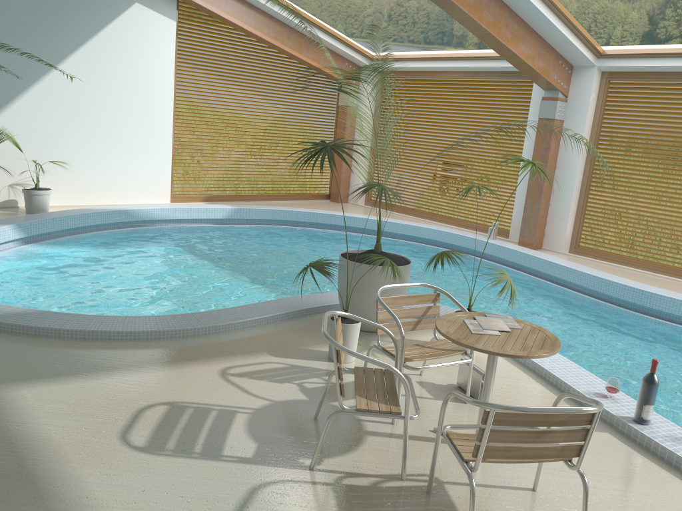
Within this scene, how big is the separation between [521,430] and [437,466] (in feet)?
2.83

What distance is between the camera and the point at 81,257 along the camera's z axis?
307 inches

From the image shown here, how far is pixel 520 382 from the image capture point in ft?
14.8

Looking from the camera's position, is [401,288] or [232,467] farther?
[401,288]

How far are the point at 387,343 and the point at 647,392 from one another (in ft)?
6.62

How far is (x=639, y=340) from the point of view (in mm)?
6614

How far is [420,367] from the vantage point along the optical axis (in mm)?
3702

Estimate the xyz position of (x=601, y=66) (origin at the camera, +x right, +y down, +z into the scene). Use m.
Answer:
(4.10, -2.98, 9.32)

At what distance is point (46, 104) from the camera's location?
30.7ft

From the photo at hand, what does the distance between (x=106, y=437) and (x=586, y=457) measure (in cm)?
277

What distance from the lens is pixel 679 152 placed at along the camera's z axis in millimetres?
9003

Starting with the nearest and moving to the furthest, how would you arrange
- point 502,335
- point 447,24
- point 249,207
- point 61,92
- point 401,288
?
point 502,335 < point 401,288 < point 61,92 < point 249,207 < point 447,24

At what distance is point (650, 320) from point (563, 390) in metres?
3.81

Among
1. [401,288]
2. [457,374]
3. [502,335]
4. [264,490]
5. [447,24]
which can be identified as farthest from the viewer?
[447,24]

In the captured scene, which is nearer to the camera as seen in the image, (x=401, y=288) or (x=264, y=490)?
(x=264, y=490)

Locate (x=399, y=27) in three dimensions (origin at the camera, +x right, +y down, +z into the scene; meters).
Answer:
(1.77, -6.84, 17.72)

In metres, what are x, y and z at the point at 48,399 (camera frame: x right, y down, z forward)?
(-1.77, 0.87, 3.58)

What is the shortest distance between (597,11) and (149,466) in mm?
16707

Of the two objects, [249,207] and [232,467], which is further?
[249,207]

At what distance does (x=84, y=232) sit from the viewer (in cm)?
927

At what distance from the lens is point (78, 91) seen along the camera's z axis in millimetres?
9627

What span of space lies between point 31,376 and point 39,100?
6863 millimetres

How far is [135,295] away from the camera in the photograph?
21.3 ft
